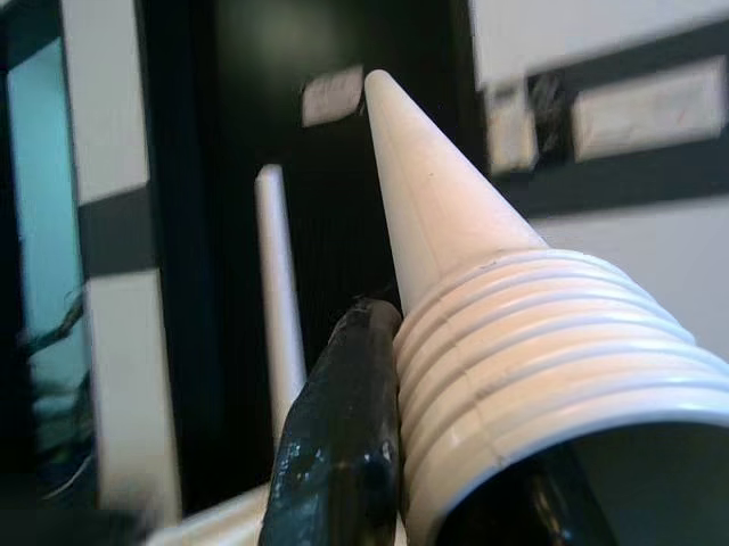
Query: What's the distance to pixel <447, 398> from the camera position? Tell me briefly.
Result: 61 mm from the camera.
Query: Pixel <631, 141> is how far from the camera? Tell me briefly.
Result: It's roughly 614 mm from the lens.
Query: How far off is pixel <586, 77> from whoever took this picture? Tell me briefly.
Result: Close to 644 mm.
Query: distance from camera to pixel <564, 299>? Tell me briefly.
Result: The camera is 62 mm from pixel <564, 299>.
